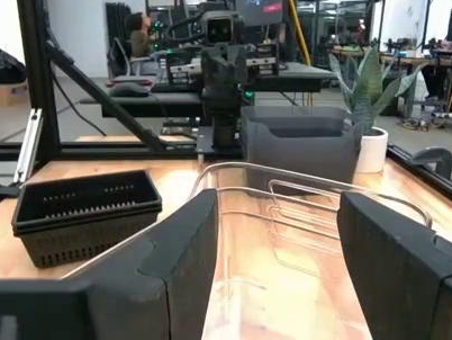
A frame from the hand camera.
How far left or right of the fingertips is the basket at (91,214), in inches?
That's 7.4 in to the left.
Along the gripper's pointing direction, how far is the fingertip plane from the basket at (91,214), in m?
Something like 0.257 m.
